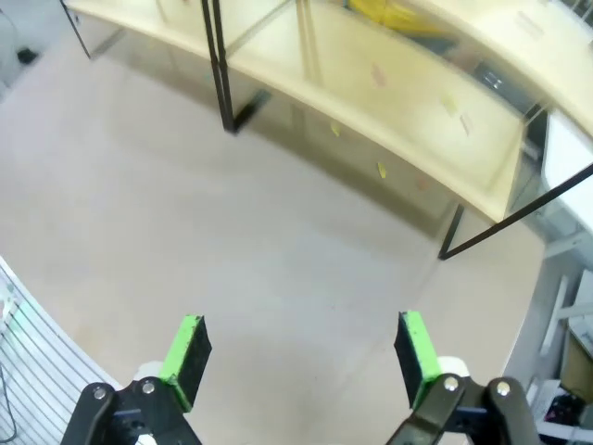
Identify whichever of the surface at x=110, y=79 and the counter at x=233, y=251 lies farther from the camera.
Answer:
the surface at x=110, y=79
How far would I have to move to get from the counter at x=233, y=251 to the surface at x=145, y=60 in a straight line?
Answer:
44.6 cm
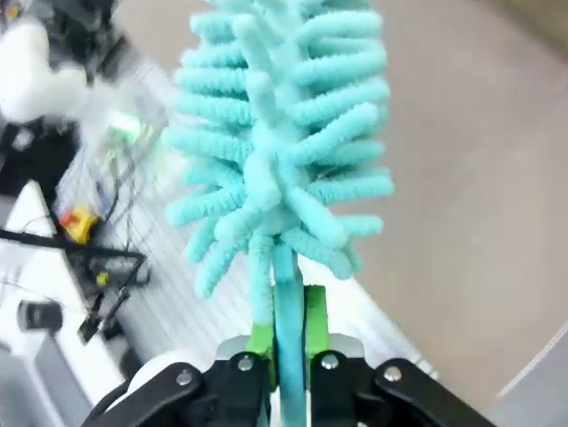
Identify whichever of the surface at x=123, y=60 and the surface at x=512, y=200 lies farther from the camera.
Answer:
the surface at x=123, y=60
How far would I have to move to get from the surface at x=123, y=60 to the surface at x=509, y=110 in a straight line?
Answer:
240.3 cm
